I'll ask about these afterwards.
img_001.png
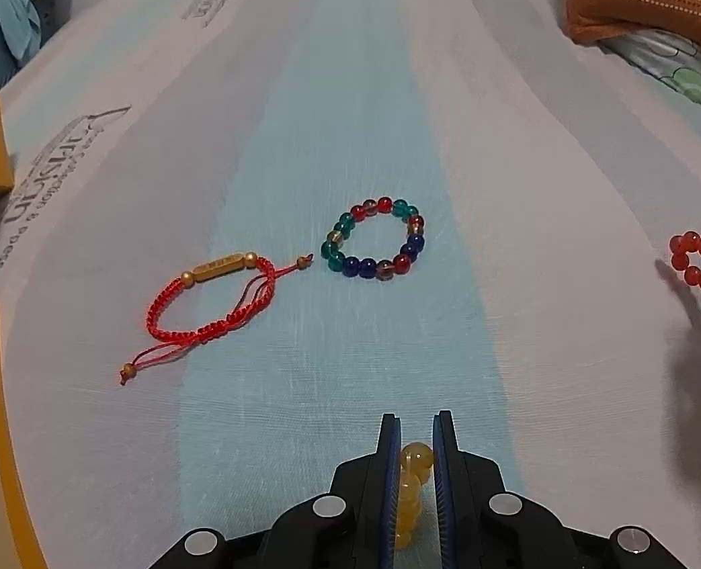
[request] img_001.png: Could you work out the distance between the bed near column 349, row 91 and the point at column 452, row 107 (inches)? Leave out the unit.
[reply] 4.2
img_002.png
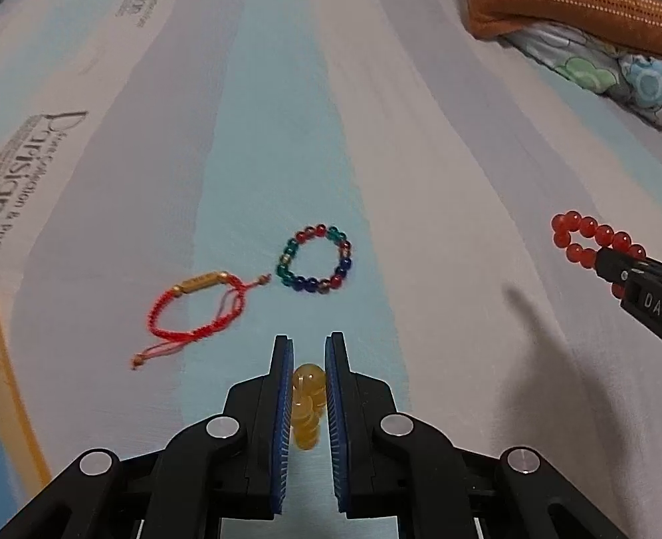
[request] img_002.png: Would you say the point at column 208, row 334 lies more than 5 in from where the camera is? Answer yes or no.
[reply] Yes
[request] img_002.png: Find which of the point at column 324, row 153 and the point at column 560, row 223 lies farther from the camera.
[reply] point at column 324, row 153
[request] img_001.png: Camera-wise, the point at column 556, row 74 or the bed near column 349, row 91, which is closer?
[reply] bed near column 349, row 91
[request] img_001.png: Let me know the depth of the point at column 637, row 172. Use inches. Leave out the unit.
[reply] 12.4
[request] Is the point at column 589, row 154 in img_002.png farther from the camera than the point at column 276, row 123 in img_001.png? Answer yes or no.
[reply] Yes
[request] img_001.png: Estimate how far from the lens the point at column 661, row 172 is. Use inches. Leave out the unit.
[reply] 12.7
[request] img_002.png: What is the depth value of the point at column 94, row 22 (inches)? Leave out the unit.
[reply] 24.1
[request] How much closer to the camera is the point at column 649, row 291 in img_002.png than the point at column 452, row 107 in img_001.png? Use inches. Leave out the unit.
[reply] 9.1
